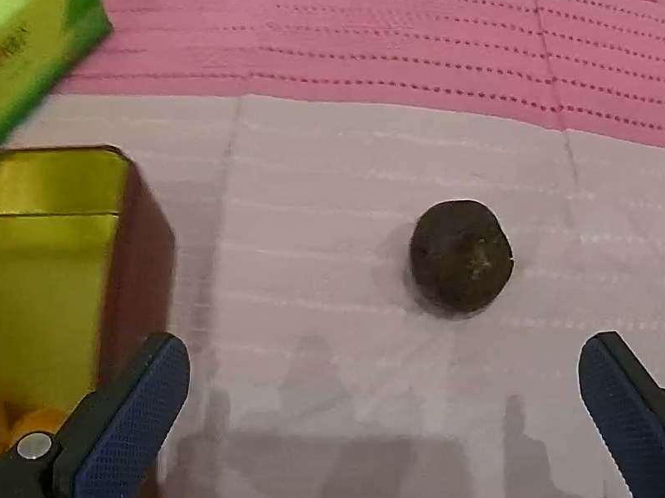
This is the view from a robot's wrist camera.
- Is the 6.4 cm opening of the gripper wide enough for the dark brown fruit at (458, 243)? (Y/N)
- Y
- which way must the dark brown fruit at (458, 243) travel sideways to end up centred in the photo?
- left
